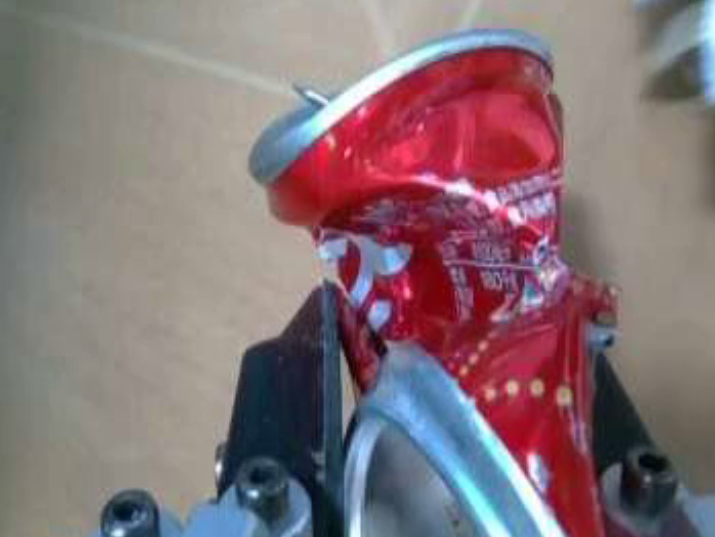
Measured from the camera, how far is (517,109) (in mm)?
112

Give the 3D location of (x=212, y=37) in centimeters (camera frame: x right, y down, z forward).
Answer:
(-5.6, -6.6, 26.0)

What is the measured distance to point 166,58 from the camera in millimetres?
263

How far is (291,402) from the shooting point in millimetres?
105

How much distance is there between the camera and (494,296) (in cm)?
10.7

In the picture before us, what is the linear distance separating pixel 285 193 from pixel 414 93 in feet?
0.084

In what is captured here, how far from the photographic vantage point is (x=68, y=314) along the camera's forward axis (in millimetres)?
224

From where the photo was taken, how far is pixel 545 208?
110 millimetres

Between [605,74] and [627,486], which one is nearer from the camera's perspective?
[627,486]

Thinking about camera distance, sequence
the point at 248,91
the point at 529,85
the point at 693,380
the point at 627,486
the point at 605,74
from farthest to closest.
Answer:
the point at 248,91, the point at 605,74, the point at 693,380, the point at 529,85, the point at 627,486

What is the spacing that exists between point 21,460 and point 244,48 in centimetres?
13.4

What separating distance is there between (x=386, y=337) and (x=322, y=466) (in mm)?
25

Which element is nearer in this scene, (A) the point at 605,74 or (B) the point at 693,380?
(B) the point at 693,380

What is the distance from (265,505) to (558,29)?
0.521 ft

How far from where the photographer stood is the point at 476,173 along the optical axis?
0.357 ft

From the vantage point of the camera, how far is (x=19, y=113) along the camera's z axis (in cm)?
27.5

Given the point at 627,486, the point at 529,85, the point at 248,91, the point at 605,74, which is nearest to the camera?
the point at 627,486

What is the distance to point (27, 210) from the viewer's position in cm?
25.1

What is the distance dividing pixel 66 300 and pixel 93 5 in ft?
0.371

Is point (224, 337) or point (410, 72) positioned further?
point (224, 337)

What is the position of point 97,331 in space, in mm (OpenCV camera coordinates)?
(-87, 16, 218)

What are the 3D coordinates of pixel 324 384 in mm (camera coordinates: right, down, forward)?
(-5, 14, 108)

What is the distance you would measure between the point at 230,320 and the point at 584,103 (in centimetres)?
11.4
